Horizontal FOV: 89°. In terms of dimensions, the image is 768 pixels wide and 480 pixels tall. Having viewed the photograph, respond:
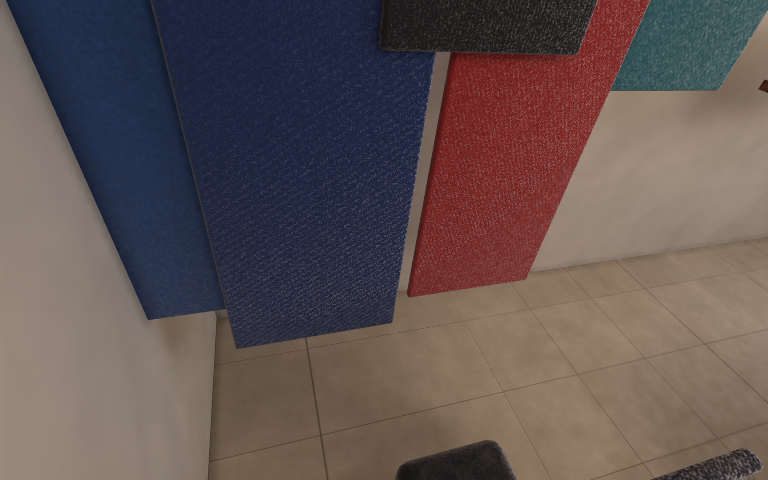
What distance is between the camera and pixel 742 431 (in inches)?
73.86

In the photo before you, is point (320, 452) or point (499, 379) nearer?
point (320, 452)

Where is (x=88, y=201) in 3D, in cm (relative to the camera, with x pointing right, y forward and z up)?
(-59.0, 77.7, 7.7)

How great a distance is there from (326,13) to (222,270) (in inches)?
24.82

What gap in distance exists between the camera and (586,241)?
8.551 feet

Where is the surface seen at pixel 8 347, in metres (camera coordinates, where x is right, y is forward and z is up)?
(-0.491, 0.509, -0.141)

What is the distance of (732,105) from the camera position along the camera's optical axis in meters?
2.183

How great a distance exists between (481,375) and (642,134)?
157.3 cm

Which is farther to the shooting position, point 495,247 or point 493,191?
point 495,247

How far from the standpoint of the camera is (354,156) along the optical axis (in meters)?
0.873

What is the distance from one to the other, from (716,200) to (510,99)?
8.895 ft

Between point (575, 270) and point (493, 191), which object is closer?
point (493, 191)

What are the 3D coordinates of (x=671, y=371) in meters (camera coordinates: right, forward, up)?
(1.560, 2.113, -0.714)

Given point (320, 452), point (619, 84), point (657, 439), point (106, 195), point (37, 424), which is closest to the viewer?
point (37, 424)

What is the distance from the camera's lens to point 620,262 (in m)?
2.820

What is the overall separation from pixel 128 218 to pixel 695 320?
3.011 m

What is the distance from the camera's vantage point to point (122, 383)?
2.764 feet

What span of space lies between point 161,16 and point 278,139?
27.1 centimetres

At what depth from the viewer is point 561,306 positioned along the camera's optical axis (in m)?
2.421

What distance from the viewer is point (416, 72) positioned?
0.792 metres

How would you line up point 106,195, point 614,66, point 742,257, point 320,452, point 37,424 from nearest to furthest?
point 37,424
point 106,195
point 614,66
point 320,452
point 742,257

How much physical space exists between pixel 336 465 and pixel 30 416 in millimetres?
1293

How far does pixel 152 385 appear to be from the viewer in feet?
3.358
